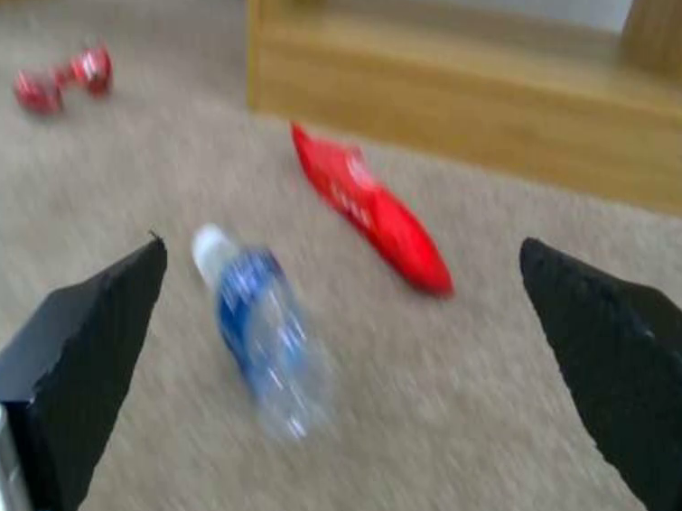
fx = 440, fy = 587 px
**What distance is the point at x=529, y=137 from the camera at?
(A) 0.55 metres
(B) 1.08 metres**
(A)

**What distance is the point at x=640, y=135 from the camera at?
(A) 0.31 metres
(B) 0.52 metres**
(B)

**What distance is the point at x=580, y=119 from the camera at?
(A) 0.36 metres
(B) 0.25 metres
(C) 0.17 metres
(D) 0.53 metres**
(D)

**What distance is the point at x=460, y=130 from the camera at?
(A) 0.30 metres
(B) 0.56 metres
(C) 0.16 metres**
(B)

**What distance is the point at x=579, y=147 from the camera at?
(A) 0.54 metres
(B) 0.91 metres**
(A)

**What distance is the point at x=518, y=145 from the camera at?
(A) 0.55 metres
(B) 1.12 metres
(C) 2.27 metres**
(A)

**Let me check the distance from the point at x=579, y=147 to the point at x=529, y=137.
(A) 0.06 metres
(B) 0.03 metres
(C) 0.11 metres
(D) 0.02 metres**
(A)

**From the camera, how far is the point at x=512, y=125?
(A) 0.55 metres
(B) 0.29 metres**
(A)

